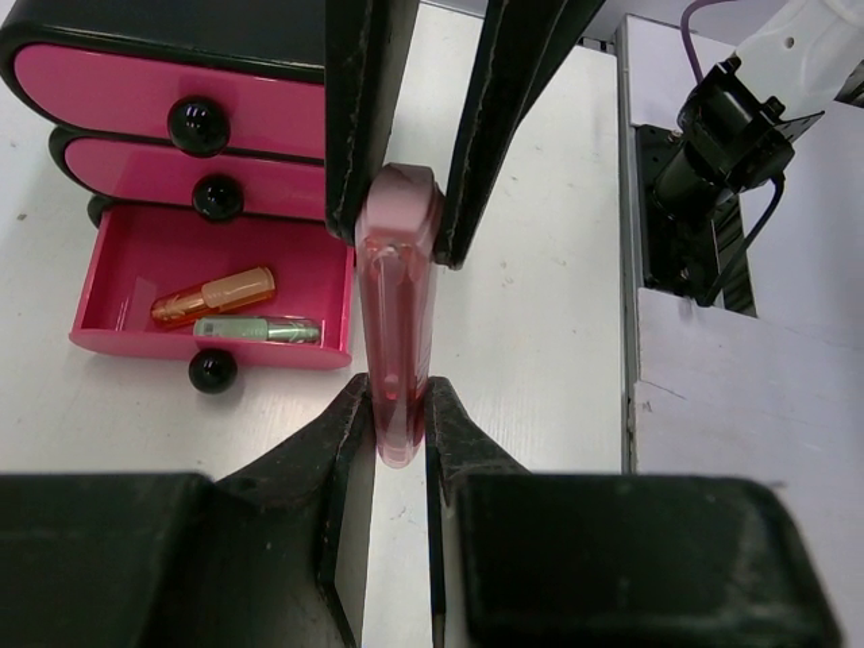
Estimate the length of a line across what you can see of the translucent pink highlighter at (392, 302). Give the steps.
Real span ≈ 5.6 cm
Edge pixels: (380, 454), (403, 165)
Span in pixels = sqrt((403 - 380)^2 + (454 - 165)^2) = 290 px
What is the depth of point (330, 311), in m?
0.39
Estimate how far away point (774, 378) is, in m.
0.45
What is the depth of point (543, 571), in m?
0.03
